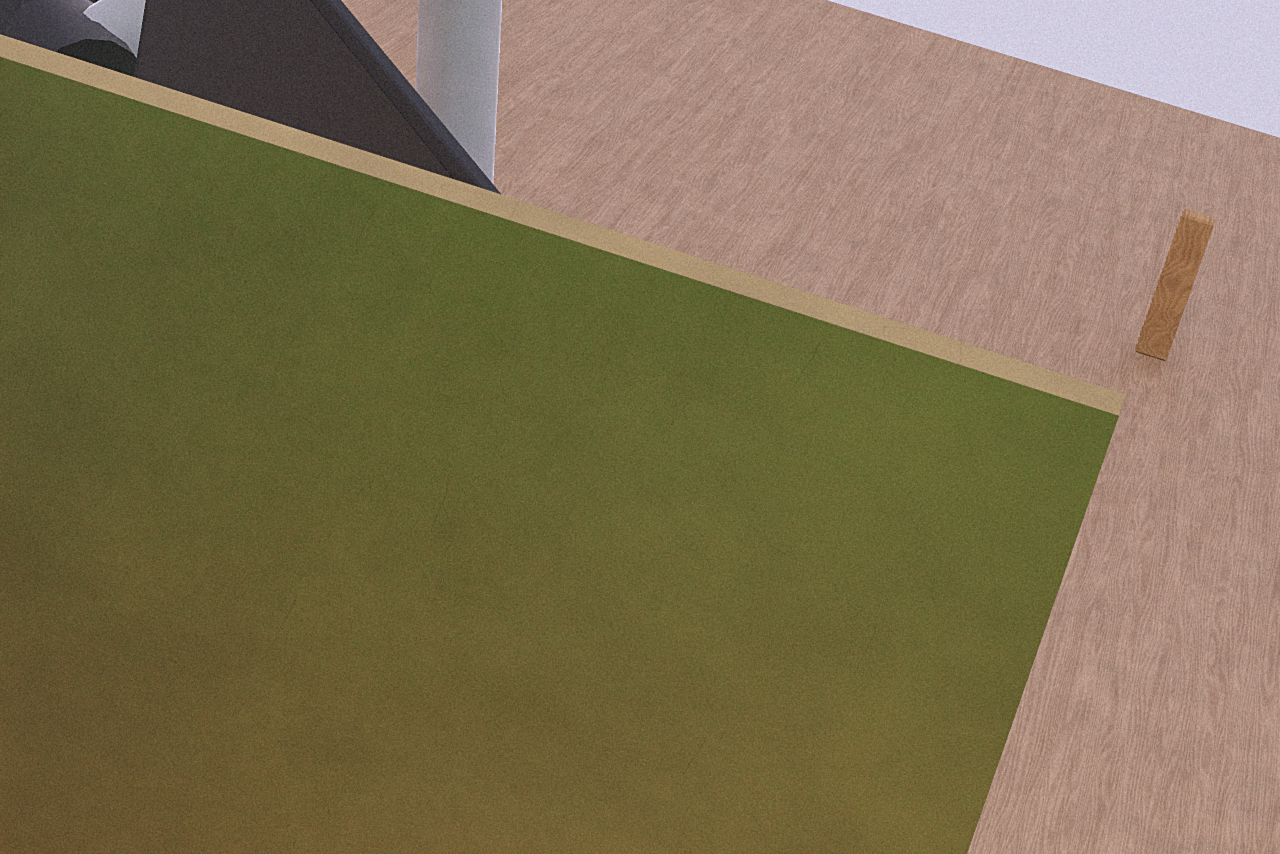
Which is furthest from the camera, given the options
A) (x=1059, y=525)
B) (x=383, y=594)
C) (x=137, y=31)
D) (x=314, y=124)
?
(x=137, y=31)

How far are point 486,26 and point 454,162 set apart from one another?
78.0 cm

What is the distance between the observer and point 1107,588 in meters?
3.744

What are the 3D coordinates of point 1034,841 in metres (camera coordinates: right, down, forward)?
(0.463, 0.486, 3.107)

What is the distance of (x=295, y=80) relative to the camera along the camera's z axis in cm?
130.5

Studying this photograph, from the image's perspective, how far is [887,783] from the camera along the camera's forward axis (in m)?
0.937

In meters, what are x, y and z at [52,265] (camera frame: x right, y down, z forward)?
(-0.210, -0.058, 0.945)

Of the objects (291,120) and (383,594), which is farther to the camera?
(291,120)

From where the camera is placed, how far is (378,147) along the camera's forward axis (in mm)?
1200

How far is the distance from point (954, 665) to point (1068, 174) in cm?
457.5

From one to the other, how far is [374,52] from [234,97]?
202 millimetres

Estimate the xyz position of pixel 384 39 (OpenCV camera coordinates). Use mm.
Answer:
(-497, -753, 5147)

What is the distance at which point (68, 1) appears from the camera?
1755 millimetres

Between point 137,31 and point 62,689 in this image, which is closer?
point 62,689

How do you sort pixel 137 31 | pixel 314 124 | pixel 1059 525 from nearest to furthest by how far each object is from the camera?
pixel 1059 525, pixel 314 124, pixel 137 31

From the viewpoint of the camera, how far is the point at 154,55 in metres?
1.529

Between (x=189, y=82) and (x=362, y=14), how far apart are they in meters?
3.849

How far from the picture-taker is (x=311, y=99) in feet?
4.209

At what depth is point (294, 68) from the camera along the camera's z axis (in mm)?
1306

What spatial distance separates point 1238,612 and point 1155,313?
2.961 ft

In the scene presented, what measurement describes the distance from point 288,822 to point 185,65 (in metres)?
0.595

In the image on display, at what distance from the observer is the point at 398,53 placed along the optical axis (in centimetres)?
509.2
